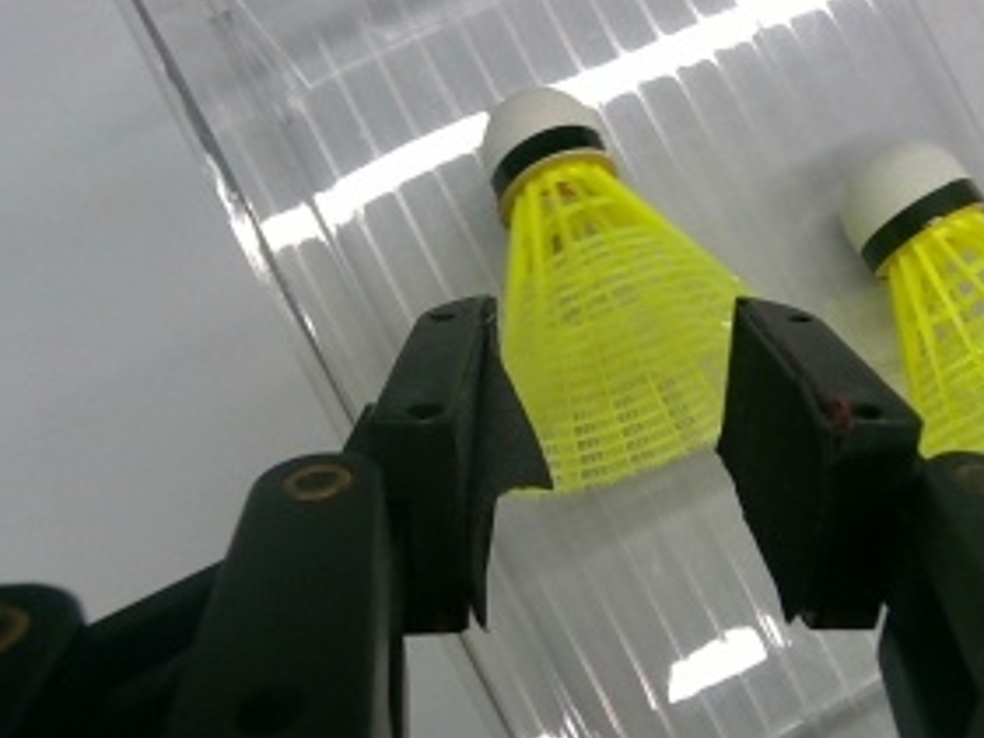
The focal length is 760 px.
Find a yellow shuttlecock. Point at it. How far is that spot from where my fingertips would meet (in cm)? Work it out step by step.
Where the fingertips would meet: at (608, 377), depth ≈ 10.8 cm
Yellow shuttlecock: at (618, 299), depth ≈ 15.4 cm
Ahead = object depth - fingertip depth = 15.4 - 10.8 = 4.6 cm
Right of the fingertips ≈ 0.4 cm
Down from the fingertips ≈ -1.8 cm
Total distance = sqrt(ahead^2 + right^2 + down^2) = sqrt(4.6^2 + 0.4^2 + (-1.8)^2) = 5.0 cm
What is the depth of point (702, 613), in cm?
17.8
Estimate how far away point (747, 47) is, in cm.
18.3
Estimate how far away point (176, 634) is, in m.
0.069
